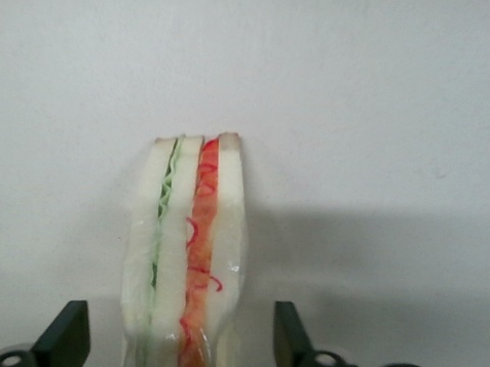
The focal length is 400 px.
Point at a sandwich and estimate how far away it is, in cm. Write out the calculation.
Position in the image: (185, 284)
Edges: (121, 277), (242, 282)
Apparent span = sqrt((242 - 121)**2 + (282 - 277)**2) = 121 px
Actual span ~ 4.8 cm
Distance = focal length * actual span / apparent span = 400 * 4.8 / 121 = 15.9 cm
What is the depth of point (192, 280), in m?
0.156
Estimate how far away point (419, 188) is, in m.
0.215
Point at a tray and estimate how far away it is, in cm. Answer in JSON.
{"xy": [375, 89], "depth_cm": 21.0}
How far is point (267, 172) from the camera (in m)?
0.217
